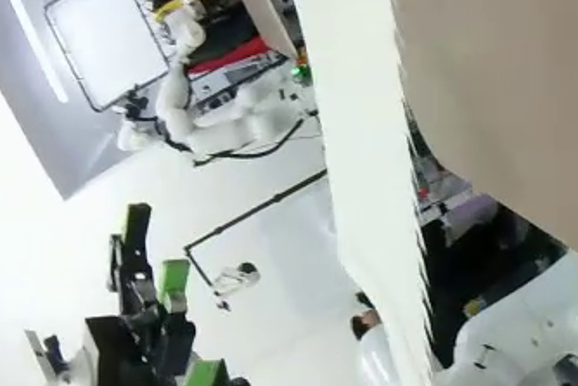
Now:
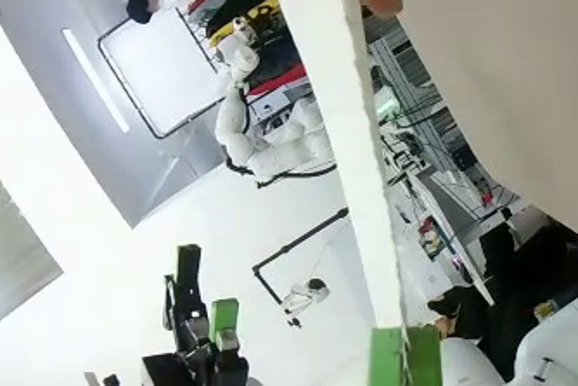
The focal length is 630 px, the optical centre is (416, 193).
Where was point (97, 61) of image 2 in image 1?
[42, 28]
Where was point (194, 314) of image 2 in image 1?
[139, 276]
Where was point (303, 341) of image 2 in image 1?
[231, 326]
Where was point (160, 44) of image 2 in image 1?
[105, 14]
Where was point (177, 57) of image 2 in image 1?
[121, 29]
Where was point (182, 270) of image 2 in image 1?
[131, 230]
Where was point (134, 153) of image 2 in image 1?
[71, 124]
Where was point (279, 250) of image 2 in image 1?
[212, 230]
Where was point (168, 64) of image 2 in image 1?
[112, 36]
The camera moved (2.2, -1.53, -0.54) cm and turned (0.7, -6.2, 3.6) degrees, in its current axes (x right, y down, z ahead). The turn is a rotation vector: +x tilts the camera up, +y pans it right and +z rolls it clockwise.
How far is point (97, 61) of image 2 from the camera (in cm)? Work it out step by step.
In image 1: (42, 28)
Lens distortion: too large to triangulate
Depth by eye ≈ 478.1 cm
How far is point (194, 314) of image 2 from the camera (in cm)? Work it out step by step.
In image 1: (139, 276)
Lens distortion: too large to triangulate
Depth by eye ≈ 57.7 cm
